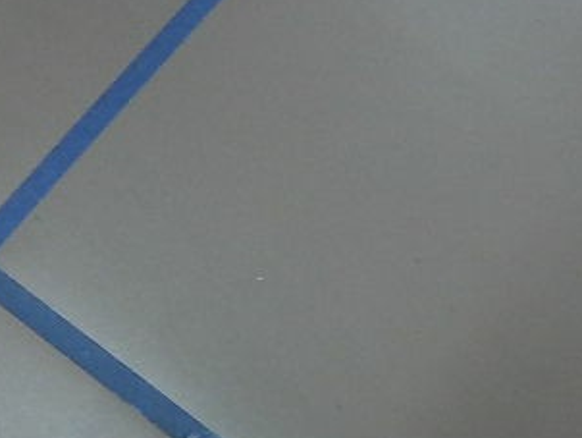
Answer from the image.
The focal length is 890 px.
The z-distance from the camera to pixel column 22, row 355 is 12.8 inches.
Pixel column 367, row 180 lies at a distance from pixel column 130, row 280 of about 3.7 inches.
Along the camera's viewing axis, pixel column 130, row 280 is 13.1 inches out.
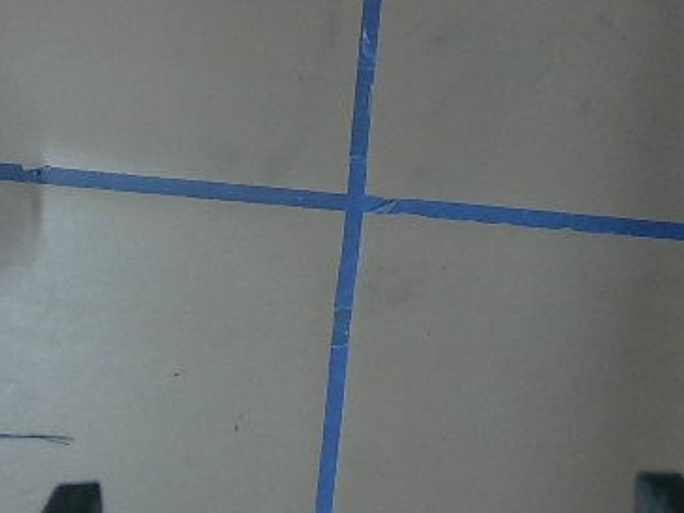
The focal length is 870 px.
The z-distance from the camera to pixel column 348, row 218 is 19.9 inches.
Pixel column 119, row 282 lies at a distance from pixel column 643, row 160 of about 12.2 inches.
Along the camera's viewing axis, pixel column 562, row 147 is 19.8 inches out.
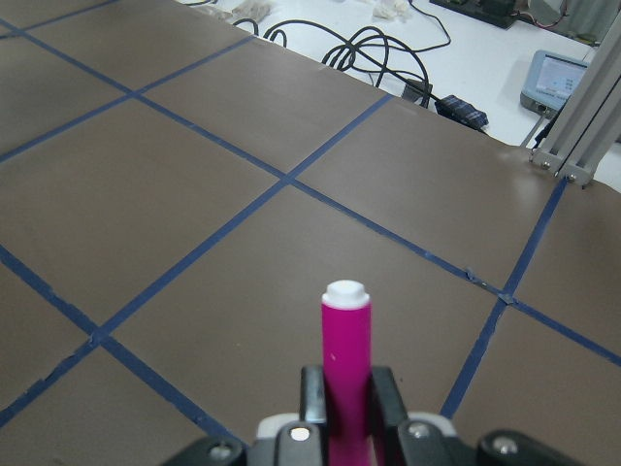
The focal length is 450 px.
The z-distance from the camera to pixel column 404, row 444 is 4.2 inches.
Pixel column 460, row 451 lies at a distance from pixel column 339, row 236 of about 13.1 inches.
Along the camera's viewing axis, pixel column 438, row 294 is 16.0 inches out.
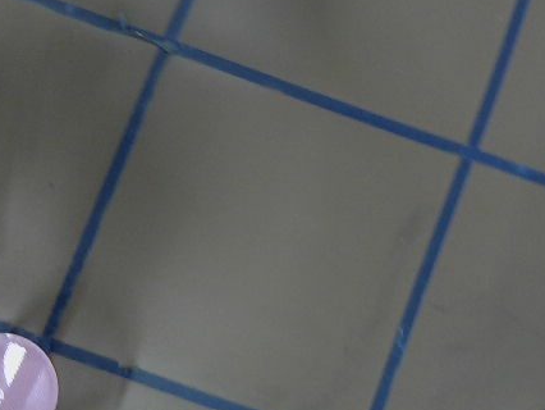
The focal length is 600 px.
The z-distance from the camera to pixel column 253, row 350 is 17.8 inches.
Pixel column 308, row 126 lies at a distance from pixel column 471, row 121 of about 5.0 inches.
Along the camera's viewing axis, pixel column 534, row 328 is 17.5 inches out.
